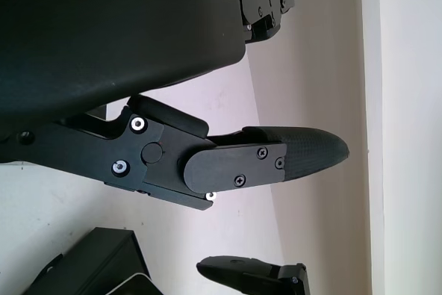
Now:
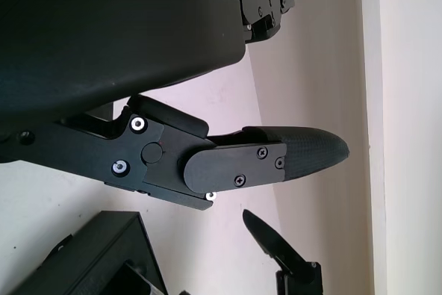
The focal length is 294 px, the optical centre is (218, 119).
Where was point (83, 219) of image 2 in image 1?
[75, 236]
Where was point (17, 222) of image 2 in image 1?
[2, 246]
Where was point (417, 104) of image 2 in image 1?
[417, 109]
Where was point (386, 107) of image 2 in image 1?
[386, 111]
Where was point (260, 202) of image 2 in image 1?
[258, 207]
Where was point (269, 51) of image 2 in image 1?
[268, 54]
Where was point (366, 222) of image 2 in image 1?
[364, 226]
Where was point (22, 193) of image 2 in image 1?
[8, 214]
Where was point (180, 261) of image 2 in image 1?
[176, 272]
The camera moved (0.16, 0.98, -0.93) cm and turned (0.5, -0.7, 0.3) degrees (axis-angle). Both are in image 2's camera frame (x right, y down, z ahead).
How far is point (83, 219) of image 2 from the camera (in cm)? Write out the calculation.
In image 1: (75, 236)
Lens distortion: small
With the camera's turn undone = (75, 236) rotated by (-0.5, 0.7, -0.3) degrees = (80, 239)
Parallax in y = 239 - 219 = 20 px
Pixels from centre = 239 - 119 = 120 px
Depth = (focal length × move down - pixels from centre × move ahead) / parallax = (294 × 0.98 - 120 × (-0.93)) / 20 = (288.12 - (-111.6)) / 20 = 399.72 / 20 = 20.0 cm
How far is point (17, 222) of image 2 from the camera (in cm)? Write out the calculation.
In image 1: (2, 246)
Lens distortion: small
With the camera's turn undone = (2, 246) rotated by (-0.5, 0.7, -0.3) degrees = (7, 249)
Parallax in y = 249 - 222 = 27 px
Pixels from centre = 249 - 119 = 130 px
Depth = (focal length × move down - pixels from centre × move ahead) / parallax = (294 × 0.98 - 130 × (-0.93)) / 27 = (288.12 - (-120.9)) / 27 = 409.02 / 27 = 15.1 cm
